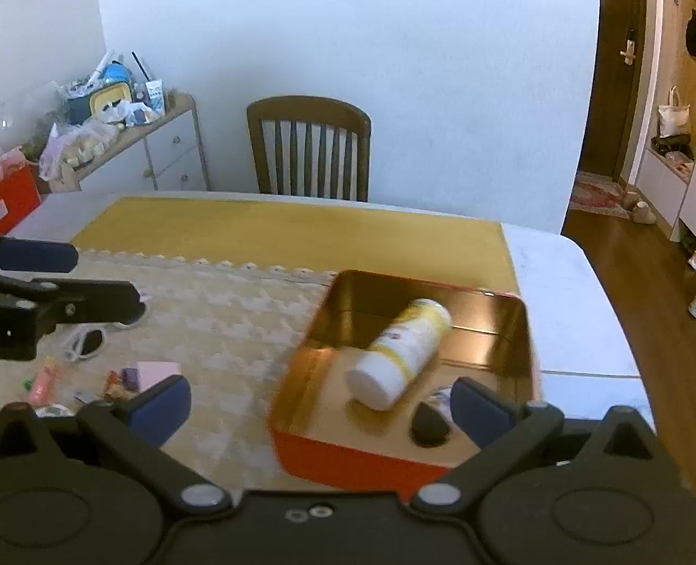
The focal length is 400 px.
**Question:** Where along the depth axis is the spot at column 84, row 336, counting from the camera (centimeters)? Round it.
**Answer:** 38 cm

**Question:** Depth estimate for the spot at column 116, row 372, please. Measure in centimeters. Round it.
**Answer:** 36 cm

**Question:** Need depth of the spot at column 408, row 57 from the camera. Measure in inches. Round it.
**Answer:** 41 in

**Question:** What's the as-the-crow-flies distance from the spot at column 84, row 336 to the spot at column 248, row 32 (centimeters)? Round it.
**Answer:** 107 cm

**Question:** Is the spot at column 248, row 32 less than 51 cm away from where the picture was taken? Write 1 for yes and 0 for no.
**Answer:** 0

